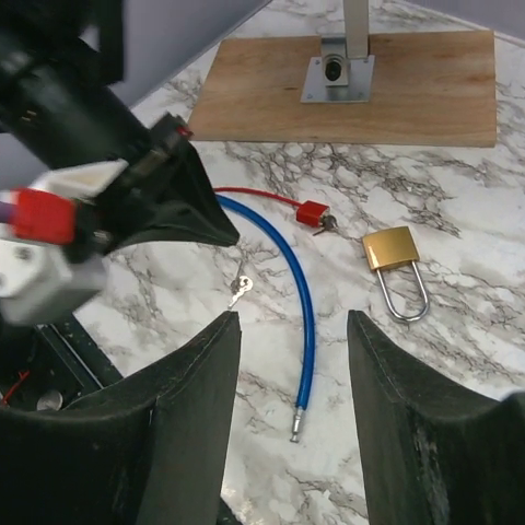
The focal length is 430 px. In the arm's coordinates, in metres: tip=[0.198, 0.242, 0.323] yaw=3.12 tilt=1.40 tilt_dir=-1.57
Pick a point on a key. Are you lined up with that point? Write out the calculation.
Key: at (245, 283)
Spot straight below the gripper: (355, 445)
Offset right in the image ≈ -0.120 m
Offset up in the image ≈ 0.184 m
Image right, in the arm's axes = (cos(yaw), sin(yaw)) = (cos(3.12), sin(3.12)) = (-1.000, 0.022)
Image up, in the arm's axes = (-sin(yaw), cos(yaw)) = (-0.022, -1.000)
Move = offset right × image right + offset up × image up = -0.120 × (-1.000, 0.022) + 0.184 × (-0.022, -1.000) = (0.116, -0.187) m
Target = tip + move = (0.198, 0.242) + (0.116, -0.187) = (0.314, 0.055) m
Distance to move = √(0.116² + (-0.187)²) = 0.220 m
Lined up (within 0.02 m)? 0.220 ≥ 0.02, so no
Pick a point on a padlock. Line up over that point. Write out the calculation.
Padlock: at (391, 248)
Spot straight below the gripper: (355, 445)
Offset right in the image ≈ 0.055 m
Offset up in the image ≈ 0.205 m
Image right, in the arm's axes = (cos(yaw), sin(yaw)) = (cos(3.12), sin(3.12)) = (-1.000, 0.022)
Image up, in the arm's axes = (-sin(yaw), cos(yaw)) = (-0.022, -1.000)
Move = offset right × image right + offset up × image up = 0.055 × (-1.000, 0.022) + 0.205 × (-0.022, -1.000) = (-0.060, -0.204) m
Target = tip + move = (0.198, 0.242) + (-0.060, -0.204) = (0.138, 0.038) m
Distance to move = √((-0.060)² + (-0.204)²) = 0.213 m
Lined up before moving (within 0.02 m)? 0.213 ≥ 0.02, so no
